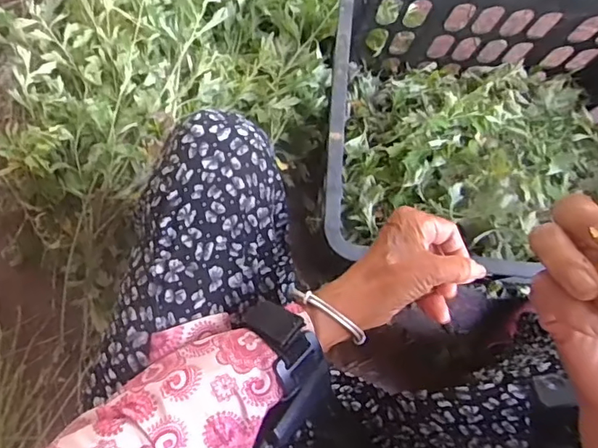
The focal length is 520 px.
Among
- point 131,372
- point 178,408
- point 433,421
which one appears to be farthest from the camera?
point 433,421

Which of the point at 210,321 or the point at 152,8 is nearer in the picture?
the point at 210,321

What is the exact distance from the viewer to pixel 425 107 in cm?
77.5

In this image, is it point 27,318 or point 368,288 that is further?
point 27,318

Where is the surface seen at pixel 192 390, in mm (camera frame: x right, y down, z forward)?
(-64, 98, 306)

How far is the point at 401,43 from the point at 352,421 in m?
0.614

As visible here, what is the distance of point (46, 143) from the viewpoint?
59.5cm

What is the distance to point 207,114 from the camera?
37.8 cm

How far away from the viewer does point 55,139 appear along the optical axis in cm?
59.8

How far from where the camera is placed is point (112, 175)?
1.995 feet

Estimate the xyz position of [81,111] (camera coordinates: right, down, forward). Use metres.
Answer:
(-0.272, -0.140, 0.615)

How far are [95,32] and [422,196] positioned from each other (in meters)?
0.481

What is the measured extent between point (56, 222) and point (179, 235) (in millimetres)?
372

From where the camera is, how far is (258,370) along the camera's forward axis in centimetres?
31.8

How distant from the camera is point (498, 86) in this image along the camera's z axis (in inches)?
31.32

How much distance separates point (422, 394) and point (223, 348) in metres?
0.183

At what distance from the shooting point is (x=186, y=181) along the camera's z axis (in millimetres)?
352

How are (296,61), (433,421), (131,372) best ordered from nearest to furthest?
1. (131,372)
2. (433,421)
3. (296,61)

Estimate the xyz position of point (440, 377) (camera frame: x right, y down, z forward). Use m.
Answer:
(0.206, 0.227, 0.807)

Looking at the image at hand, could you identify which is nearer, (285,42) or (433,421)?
(433,421)

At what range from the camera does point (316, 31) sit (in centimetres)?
75.4

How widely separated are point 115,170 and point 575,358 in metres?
0.512

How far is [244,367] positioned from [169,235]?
3.93 inches
